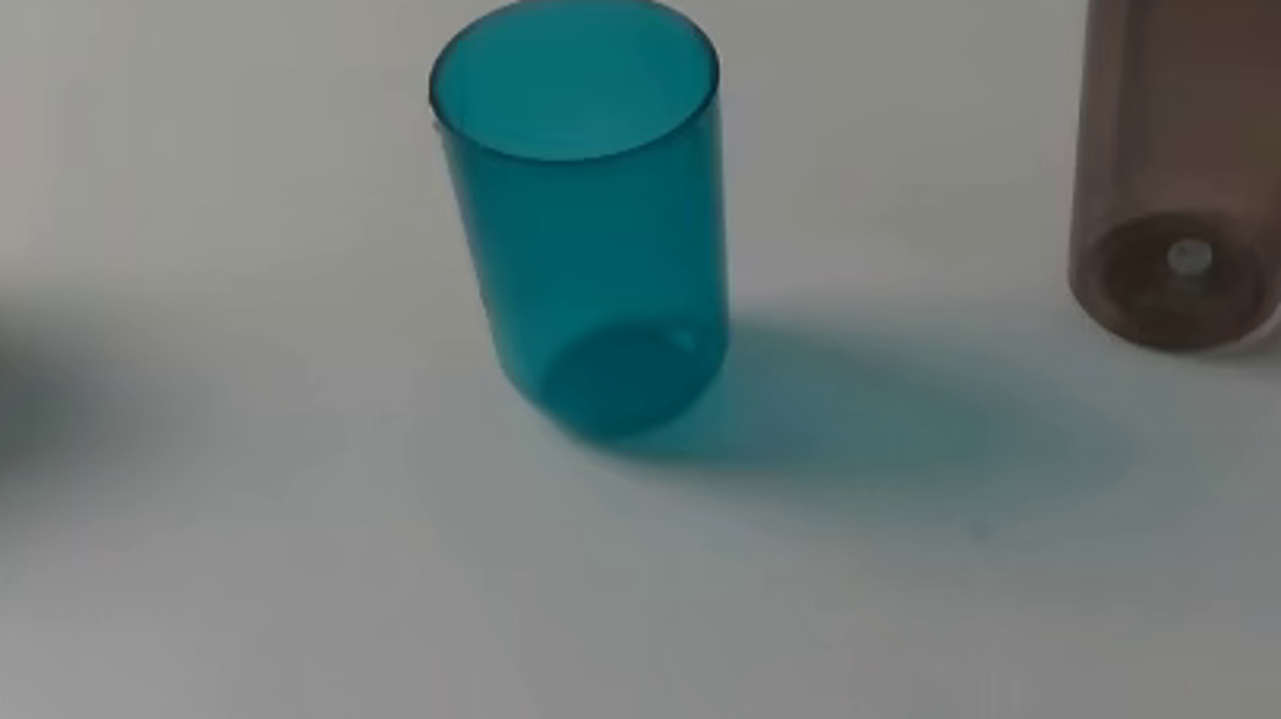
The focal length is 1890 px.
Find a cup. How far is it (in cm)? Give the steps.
Location: (572, 102)
Opposite edges: (463, 220), (722, 210)
Size in the image = √((722 − 463)² + (220 − 210)²) = 259 px
Actual size ≈ 6.4 cm
Distance from the camera = focal length × actual size ÷ size in the image = 1890 × 6.4 ÷ 259 = 46.7 cm
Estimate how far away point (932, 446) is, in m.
0.507
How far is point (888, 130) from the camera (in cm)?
59.7
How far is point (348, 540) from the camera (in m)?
0.486
